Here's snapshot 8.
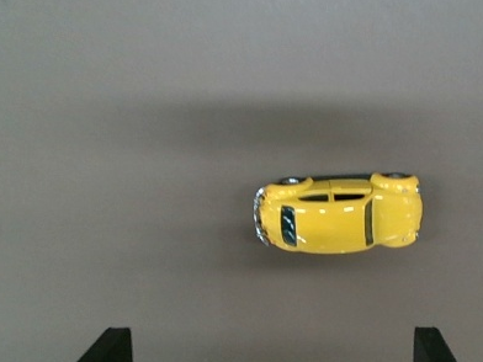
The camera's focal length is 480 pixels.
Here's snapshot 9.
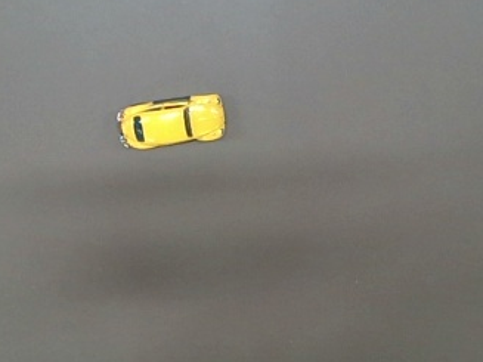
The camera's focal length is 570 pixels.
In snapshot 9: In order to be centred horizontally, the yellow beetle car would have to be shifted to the right.
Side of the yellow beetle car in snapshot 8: right.
